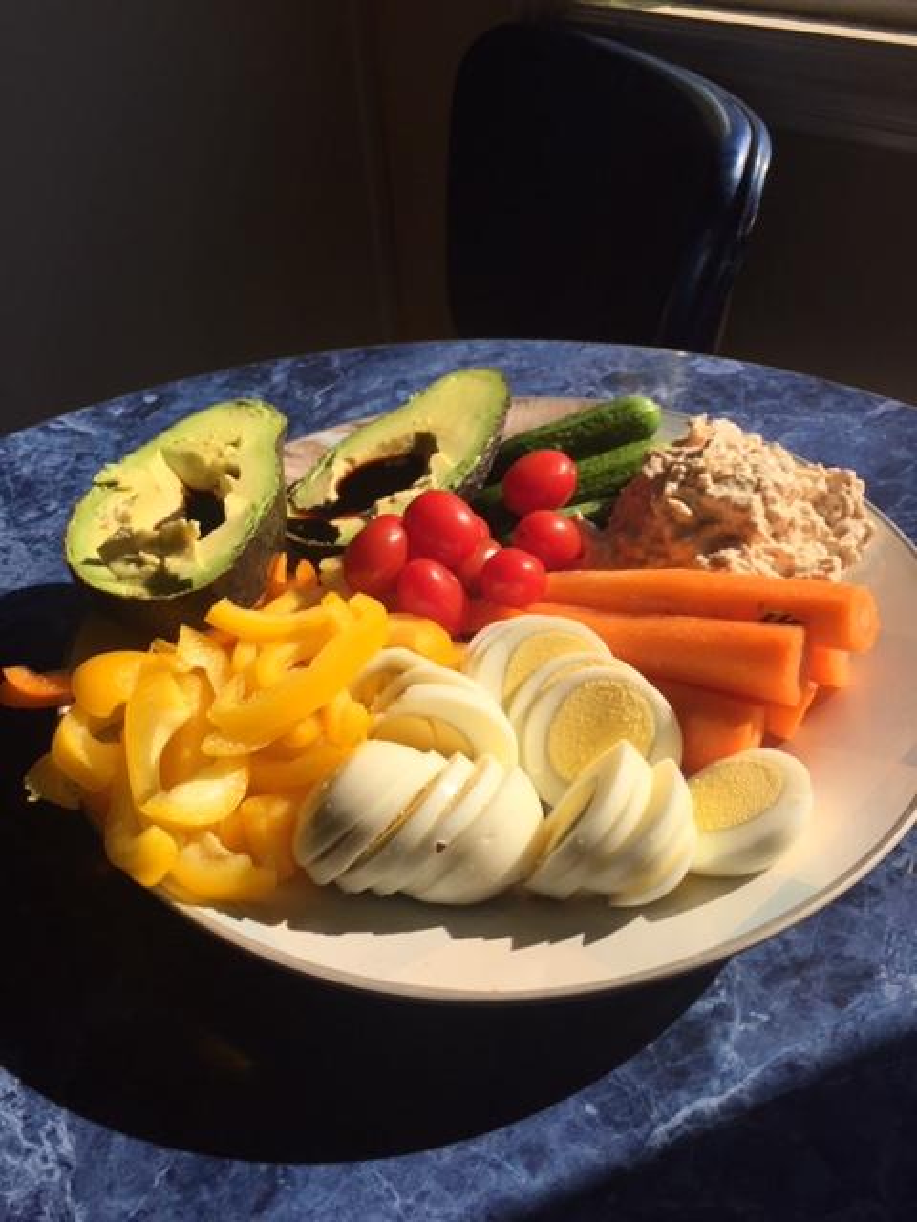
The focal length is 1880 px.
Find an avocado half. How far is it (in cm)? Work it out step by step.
Position in the image: (184, 518)
Endpoints: (96, 608), (283, 417)
Span in the image = √((283 - 96)² + (608 - 417)²) = 267 px
True span ≈ 9.3 cm
Distance from the camera = focal length × true span / span in the image = 1880 × 9.3 / 267 = 65.5 cm
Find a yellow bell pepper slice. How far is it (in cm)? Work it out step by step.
Position in the image: (306, 680)
Endpoints: (228, 736), (386, 615)
Span in the image = √((386 - 228)² + (736 - 615)²) = 199 px
True span ≈ 5.8 cm
Distance from the camera = focal length × true span / span in the image = 1880 × 5.8 / 199 = 54.8 cm
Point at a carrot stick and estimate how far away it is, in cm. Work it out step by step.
Position in the image: (726, 600)
Endpoints: (551, 581), (875, 615)
Span in the image = √((875 - 551)² + (615 - 581)²) = 326 px
True span ≈ 10.8 cm
Distance from the camera = focal length × true span / span in the image = 1880 × 10.8 / 326 = 62.3 cm
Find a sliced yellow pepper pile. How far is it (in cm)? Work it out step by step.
Position in the image: (222, 736)
Endpoints: (104, 827), (386, 613)
Span in the image = √((386 - 104)² + (827 - 613)²) = 354 px
True span ≈ 10.4 cm
Distance from the camera = focal length × true span / span in the image = 1880 × 10.4 / 354 = 55.2 cm
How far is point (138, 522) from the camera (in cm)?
65.0
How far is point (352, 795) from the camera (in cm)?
52.2
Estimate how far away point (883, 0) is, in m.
0.981
